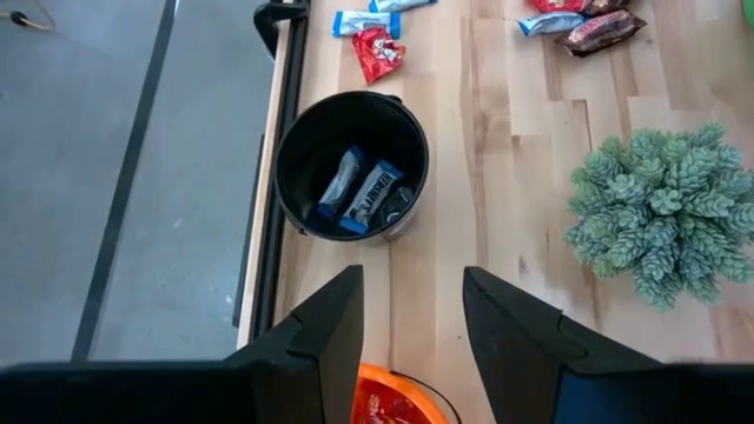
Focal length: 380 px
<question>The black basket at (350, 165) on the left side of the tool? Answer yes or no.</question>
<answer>yes</answer>
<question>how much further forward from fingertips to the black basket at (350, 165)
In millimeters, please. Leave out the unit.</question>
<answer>341</answer>
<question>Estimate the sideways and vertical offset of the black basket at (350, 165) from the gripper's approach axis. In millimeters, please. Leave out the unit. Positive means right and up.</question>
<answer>(-46, -41)</answer>
